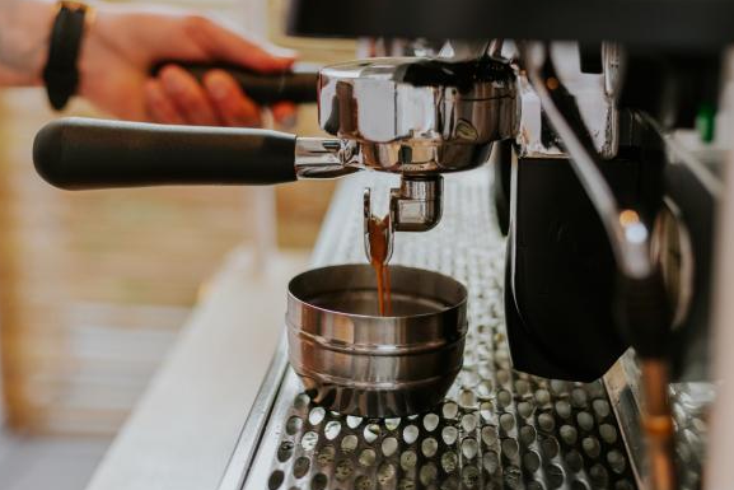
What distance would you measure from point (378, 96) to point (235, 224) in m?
1.77

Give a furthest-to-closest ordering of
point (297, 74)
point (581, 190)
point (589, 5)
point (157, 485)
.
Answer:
1. point (297, 74)
2. point (157, 485)
3. point (581, 190)
4. point (589, 5)

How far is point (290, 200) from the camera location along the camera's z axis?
2117 mm

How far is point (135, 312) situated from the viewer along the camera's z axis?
91.0 inches

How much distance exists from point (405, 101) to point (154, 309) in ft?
6.30

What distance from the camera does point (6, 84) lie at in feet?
3.75

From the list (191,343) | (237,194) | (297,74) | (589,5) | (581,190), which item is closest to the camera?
(589,5)

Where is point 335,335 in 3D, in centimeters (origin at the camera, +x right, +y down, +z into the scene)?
(-2, 5, 55)

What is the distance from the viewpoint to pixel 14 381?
7.68 ft

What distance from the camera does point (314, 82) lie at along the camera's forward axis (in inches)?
34.9

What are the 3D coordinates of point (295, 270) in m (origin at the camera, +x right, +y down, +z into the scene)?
(-0.12, 0.04, 1.63)

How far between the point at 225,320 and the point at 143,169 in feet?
2.40

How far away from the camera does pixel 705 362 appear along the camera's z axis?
39 cm

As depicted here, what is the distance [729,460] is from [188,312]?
2.03 m

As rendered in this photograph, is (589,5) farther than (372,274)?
No

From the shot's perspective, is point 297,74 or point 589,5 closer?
point 589,5

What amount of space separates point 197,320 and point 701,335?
0.96 meters

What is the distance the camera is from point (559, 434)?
1.83ft

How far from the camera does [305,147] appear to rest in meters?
0.56

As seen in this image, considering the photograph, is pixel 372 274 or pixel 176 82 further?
pixel 176 82

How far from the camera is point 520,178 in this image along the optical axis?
0.57m

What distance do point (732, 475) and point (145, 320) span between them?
6.83 feet

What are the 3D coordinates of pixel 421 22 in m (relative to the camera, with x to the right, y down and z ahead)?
(0.02, -0.08, 0.33)
